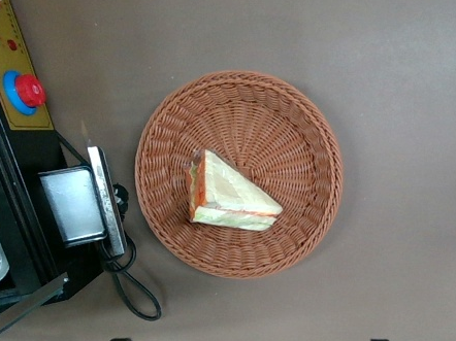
### Which item needs only a narrow doorway for the arm to carry it through, the basket seen at (288, 158) or the sandwich?
the sandwich

### Should the robot plan a narrower path for the sandwich than for the basket seen at (288, 158)?
yes

